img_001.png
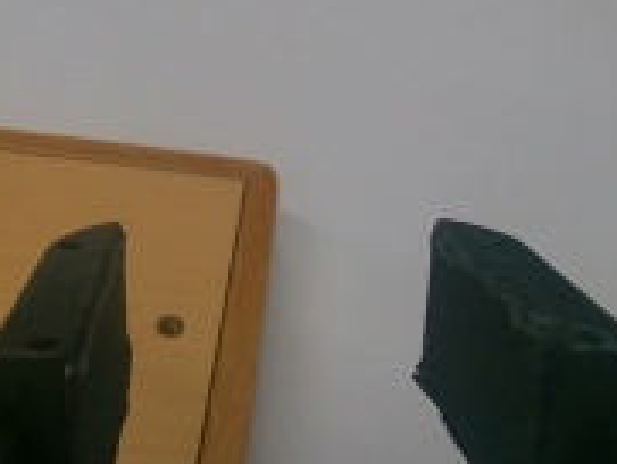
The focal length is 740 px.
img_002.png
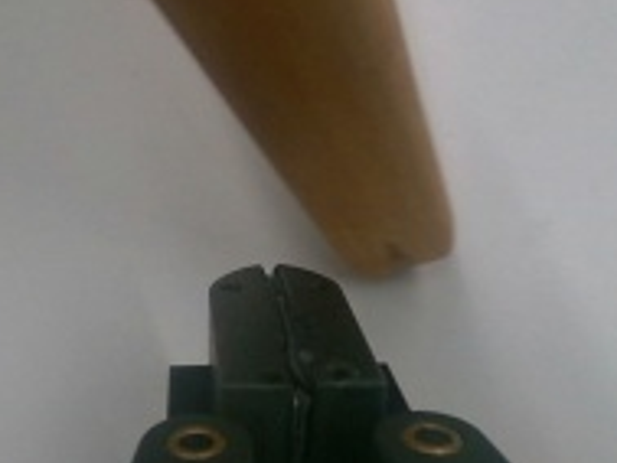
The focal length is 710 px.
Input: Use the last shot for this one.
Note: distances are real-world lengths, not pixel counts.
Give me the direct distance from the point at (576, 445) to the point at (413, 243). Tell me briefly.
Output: Roughly 0.055 m in a straight line.
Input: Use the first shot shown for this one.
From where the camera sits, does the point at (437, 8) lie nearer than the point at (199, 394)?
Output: no
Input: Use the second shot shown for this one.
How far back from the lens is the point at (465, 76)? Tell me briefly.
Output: Its depth is about 0.181 m.
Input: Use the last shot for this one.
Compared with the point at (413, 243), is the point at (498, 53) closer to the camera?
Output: no
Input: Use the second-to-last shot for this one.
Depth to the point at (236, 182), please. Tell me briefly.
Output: 0.205 m from the camera.
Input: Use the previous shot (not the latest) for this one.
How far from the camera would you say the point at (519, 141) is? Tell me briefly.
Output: Estimated at 0.266 m.
